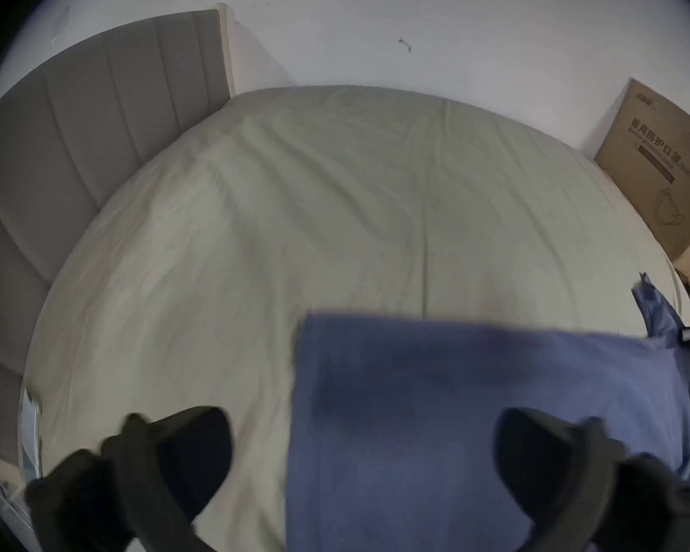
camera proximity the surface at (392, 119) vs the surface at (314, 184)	surface at (314, 184)
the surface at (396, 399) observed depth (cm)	14.1
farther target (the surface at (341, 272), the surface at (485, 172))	surface at (485, 172)
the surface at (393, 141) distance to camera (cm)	35.2
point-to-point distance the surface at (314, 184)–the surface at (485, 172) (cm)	26.0
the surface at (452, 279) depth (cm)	19.5
